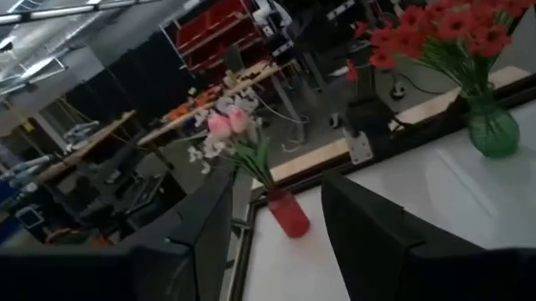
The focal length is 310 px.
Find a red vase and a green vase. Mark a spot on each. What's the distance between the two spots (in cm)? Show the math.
Red vase: at (284, 206), depth ≈ 64.3 cm
Green vase: at (494, 132), depth ≈ 52.6 cm
Gap across the image ≈ 38.3 cm
Depth gap = 64.3 - 52.6 = 11.7 cm
Straight-line distance = √(gap across the image² + depth gap²) = √(38.3² + 11.7²) = 40.0 cm
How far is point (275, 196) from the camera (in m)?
0.646
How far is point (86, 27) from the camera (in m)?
4.473
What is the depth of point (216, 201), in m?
0.079
